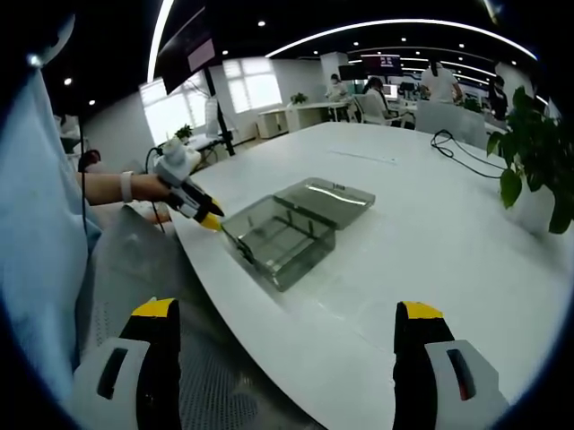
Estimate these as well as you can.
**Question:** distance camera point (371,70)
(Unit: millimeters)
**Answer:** around 1842 mm

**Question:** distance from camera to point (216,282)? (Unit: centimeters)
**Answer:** around 27 cm

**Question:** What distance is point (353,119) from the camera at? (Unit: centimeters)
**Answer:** around 366 cm

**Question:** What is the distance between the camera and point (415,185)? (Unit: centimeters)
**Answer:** around 37 cm

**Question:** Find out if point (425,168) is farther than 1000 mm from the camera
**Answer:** no

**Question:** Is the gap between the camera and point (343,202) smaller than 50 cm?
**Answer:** yes

